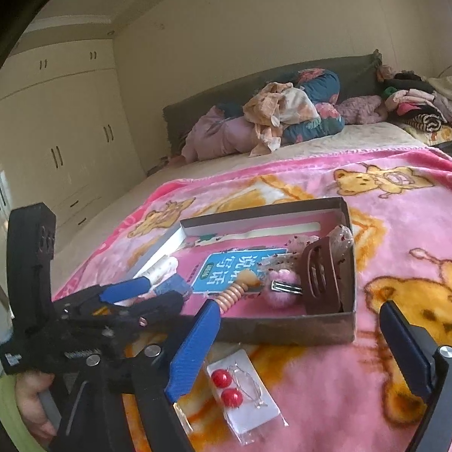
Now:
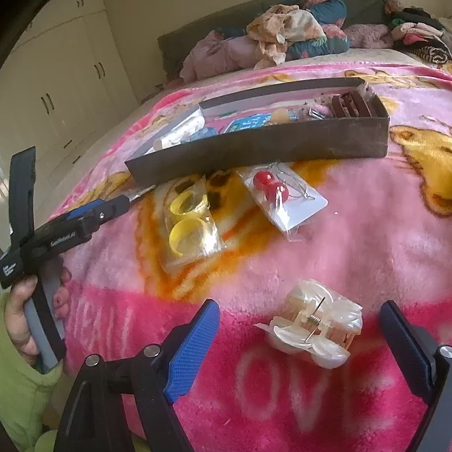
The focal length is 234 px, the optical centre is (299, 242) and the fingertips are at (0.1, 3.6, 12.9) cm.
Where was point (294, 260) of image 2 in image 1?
out of view
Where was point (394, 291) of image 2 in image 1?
out of view
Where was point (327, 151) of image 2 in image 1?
[288, 342]
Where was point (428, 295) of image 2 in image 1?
out of view
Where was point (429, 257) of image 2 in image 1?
out of view
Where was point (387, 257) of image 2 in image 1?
out of view
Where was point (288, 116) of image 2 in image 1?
[256, 276]
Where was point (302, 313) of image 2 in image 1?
out of view
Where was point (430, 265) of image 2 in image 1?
out of view
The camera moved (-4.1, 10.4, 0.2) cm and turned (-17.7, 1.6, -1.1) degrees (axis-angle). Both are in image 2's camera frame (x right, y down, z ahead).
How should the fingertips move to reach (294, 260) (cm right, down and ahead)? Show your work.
In image 1: out of view, so can't triangulate
Depth by eye ≈ 15.0 cm
Right of the camera = (x - centre x) × depth / focal length = (294 - 299) × 15.0 / 234 = -0.3 cm
Down from the camera = (y - centre y) × depth / focal length = (260 - 242) × 15.0 / 234 = 1.2 cm
From the fingertips = (right, down, depth) - fingertips = (-0.3, 1.2, 15.0) - (0.1, 3.6, 12.9) = (-0.4, -2.4, 2.1) cm
Between the fingers? no
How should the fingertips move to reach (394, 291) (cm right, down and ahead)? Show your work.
In image 1: out of view, so can't triangulate
Depth by eye ≈ 11.8 cm
Right of the camera ≈ 5.2 cm
Down from the camera ≈ 2.7 cm
From the fingertips = (right, down, depth) - fingertips = (5.2, 2.7, 11.8) - (0.1, 3.6, 12.9) = (5.1, -0.9, -1.1) cm
Between the fingers? no
